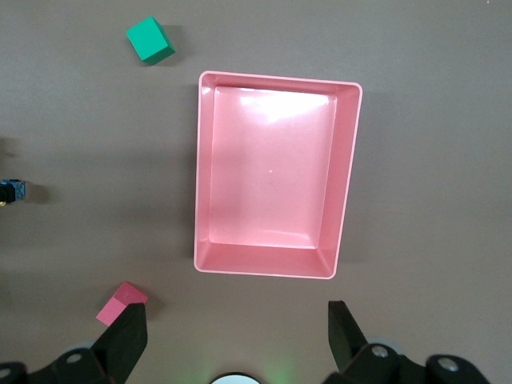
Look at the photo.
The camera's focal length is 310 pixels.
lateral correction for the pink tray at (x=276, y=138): right: 1.9 inches
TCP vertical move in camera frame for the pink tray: up
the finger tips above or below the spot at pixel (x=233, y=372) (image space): above
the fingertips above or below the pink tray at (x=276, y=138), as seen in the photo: below
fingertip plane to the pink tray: 16.5 inches
